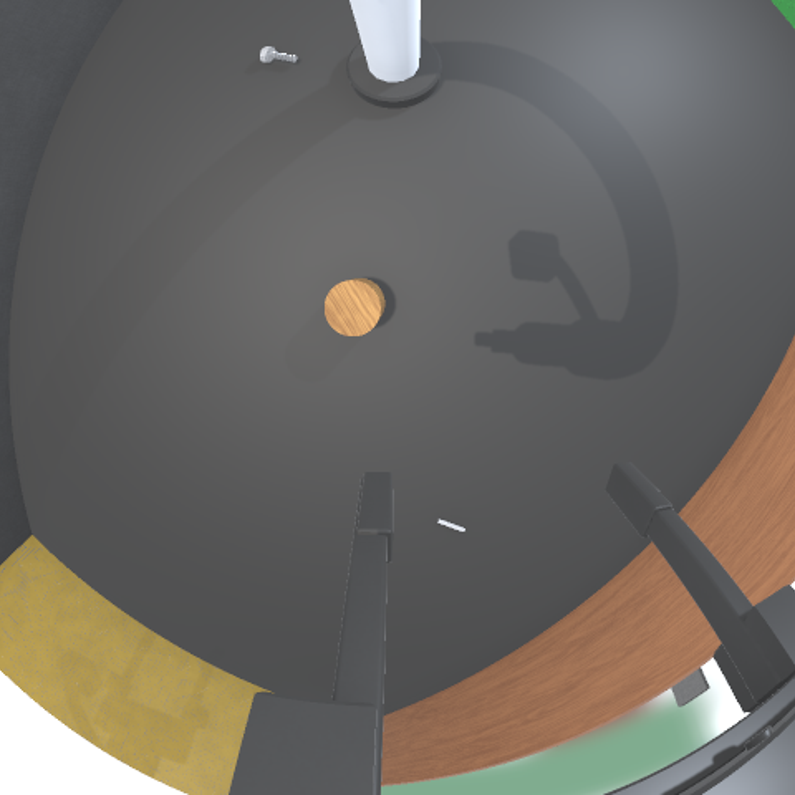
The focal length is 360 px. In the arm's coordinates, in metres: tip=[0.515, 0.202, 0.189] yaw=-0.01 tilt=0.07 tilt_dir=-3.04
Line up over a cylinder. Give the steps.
Cylinder: at (355, 307)
Going straight down, the gripper lands at: (448, 332)
Offset right in the picture ≈ -0.083 m
Offset up in the picture ≈ 0.029 m
Picture right, in the arm's axes = (cos(yaw), sin(yaw)) = (cos(-0.01), sin(-0.01)) = (1.000, -0.010)
Picture up, in the arm's axes = (-sin(yaw), cos(yaw)) = (0.010, 1.000)
Move = offset right × picture right + offset up × picture up = -0.083 × (1.000, -0.010) + 0.029 × (0.010, 1.000) = (-0.083, 0.030) m
Goal = tip + move = (0.515, 0.202) + (-0.083, 0.030) = (0.432, 0.232) m
Length of the move = √((-0.083)² + 0.030²) = 0.088 m
Lined up already (within 0.02 m)? 0.088 ≥ 0.02, so no
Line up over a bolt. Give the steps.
Bolt: at (272, 55)
Going straight down, the gripper lands at: (448, 332)
Offset right in the picture ≈ -0.173 m
Offset up in the picture ≈ 0.305 m
Picture right, in the arm's axes = (cos(yaw), sin(yaw)) = (cos(-0.01), sin(-0.01)) = (1.000, -0.010)
Picture up, in the arm's axes = (-sin(yaw), cos(yaw)) = (0.010, 1.000)
Move = offset right × picture right + offset up × picture up = -0.173 × (1.000, -0.010) + 0.305 × (0.010, 1.000) = (-0.170, 0.307) m
Goal = tip + move = (0.515, 0.202) + (-0.170, 0.307) = (0.345, 0.509) m
Length of the move = √((-0.170)² + 0.307²) = 0.351 m
Lined up already (within 0.02 m)? 0.351 ≥ 0.02, so no
